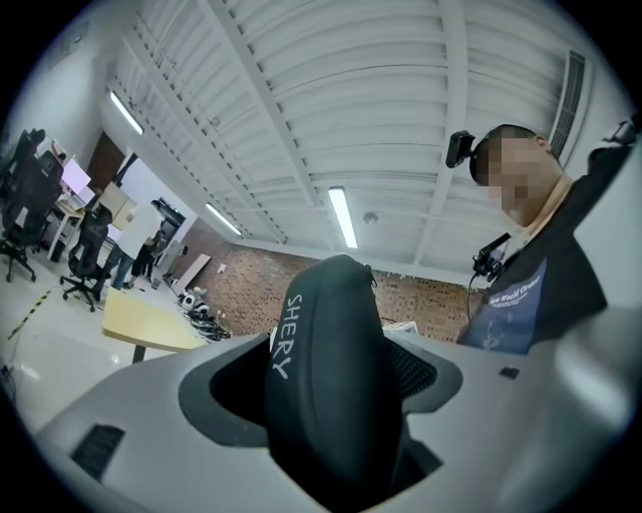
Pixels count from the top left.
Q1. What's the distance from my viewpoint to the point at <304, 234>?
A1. 3.56 m

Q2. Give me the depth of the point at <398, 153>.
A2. 1.34 m

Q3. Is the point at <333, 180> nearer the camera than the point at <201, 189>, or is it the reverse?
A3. The point at <333, 180>

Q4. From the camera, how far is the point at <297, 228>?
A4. 3.43 m

